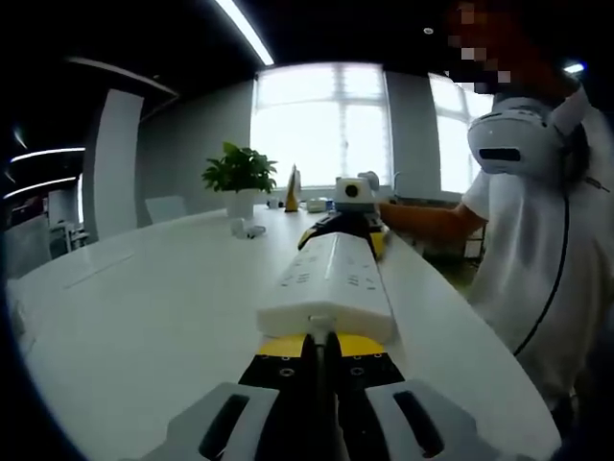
What's the range from the camera to point (271,302), in centimeters? Reply in plain English. Answer: Approximately 12.2 cm.
What's the range from the camera to the potted plant near (238,173), in centimeters? Reply in plain English. Answer: Approximately 84.1 cm.
What's the range from the camera to the white power strip near (331,283), in centimeters? Reply in plain English. Answer: Approximately 13.2 cm.
What's the range from the camera to point (251,171), in centimeters? Reply in plain English. Answer: Approximately 86.0 cm.
What's the range from the camera to point (221,102), in centimeters? Reply in plain English. Answer: Approximately 215.9 cm.
